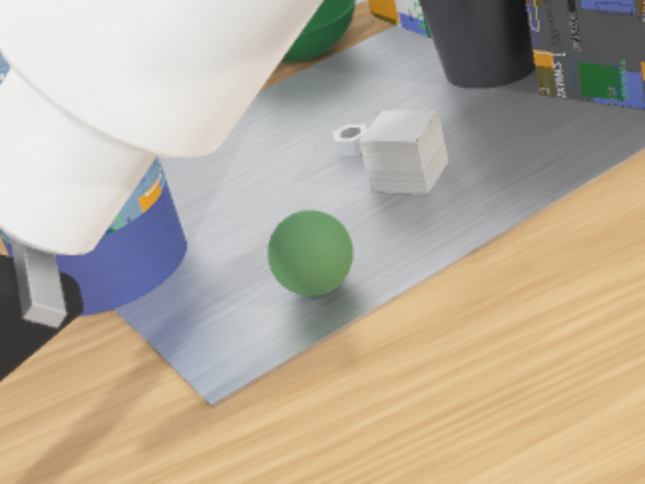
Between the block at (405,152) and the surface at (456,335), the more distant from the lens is the block at (405,152).
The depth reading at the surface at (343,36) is thirty-two inches.
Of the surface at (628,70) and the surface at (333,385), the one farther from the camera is the surface at (628,70).
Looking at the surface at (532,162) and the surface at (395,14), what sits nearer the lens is the surface at (532,162).
